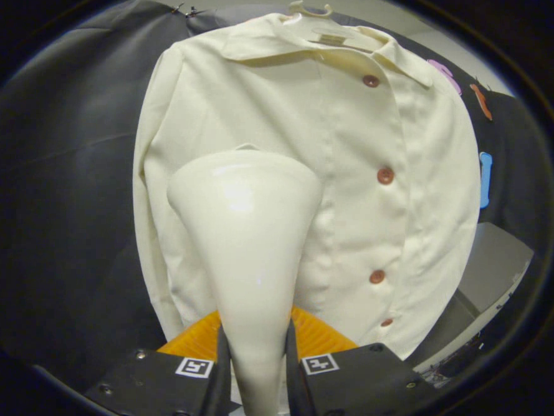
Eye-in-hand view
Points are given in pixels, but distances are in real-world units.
- spatial distance point <255, 125> to point <360, 102>: 3.4 inches
- depth of point <123, 314>: 9.2 inches
- point <123, 314> to point <361, 120> dist: 18.5 inches
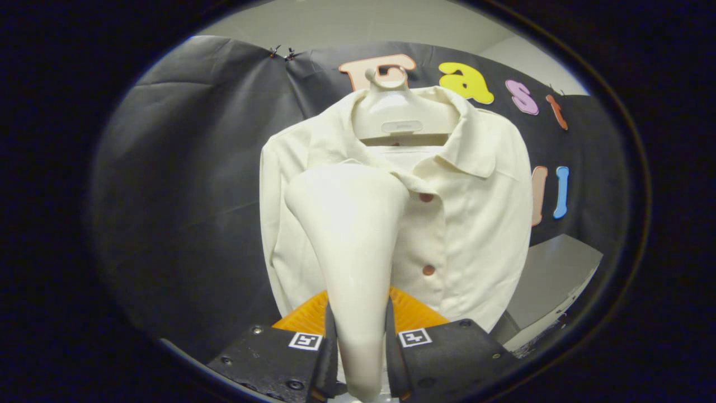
- spatial distance point <493, 188> to point <486, 97>: 24.5 inches
- depth of point <380, 318>: 3.5 inches
- point <260, 252> to point <380, 318> dist: 14.1 inches
